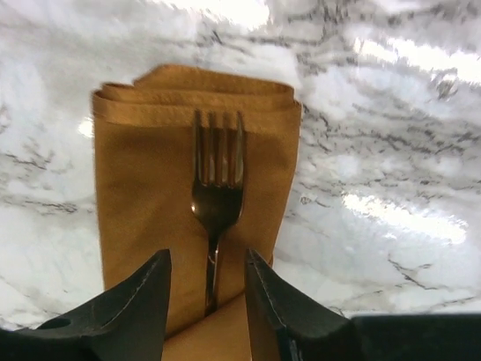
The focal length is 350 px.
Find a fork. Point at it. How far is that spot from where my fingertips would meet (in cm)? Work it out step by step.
Where the fingertips would meet: pixel (206, 258), depth: about 14.9 cm
Fork: pixel (217, 191), depth: about 14.7 cm
Ahead = object depth - fingertip depth = 14.7 - 14.9 = -0.2 cm
Right of the fingertips: about 0.4 cm
Down from the fingertips: about -2.9 cm
Straight-line distance = sqrt(ahead^2 + right^2 + down^2) = sqrt((-0.2)^2 + 0.4^2 + (-2.9)^2) = 2.9 cm
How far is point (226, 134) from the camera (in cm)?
13.2
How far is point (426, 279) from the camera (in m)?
0.168
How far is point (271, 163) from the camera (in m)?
0.142
